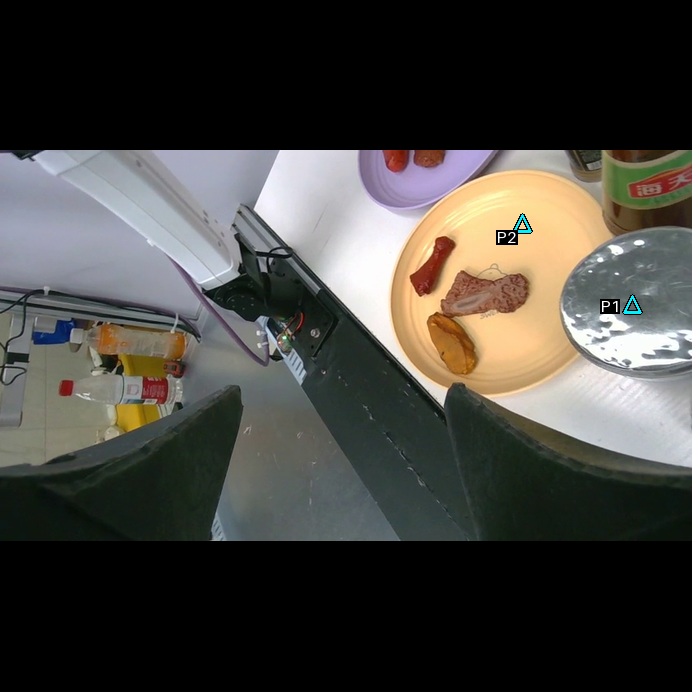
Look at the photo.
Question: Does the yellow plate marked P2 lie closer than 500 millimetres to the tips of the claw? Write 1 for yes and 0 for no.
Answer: 1

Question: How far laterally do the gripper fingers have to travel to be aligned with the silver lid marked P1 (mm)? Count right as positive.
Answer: 113

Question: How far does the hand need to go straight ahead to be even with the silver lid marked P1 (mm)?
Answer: 19

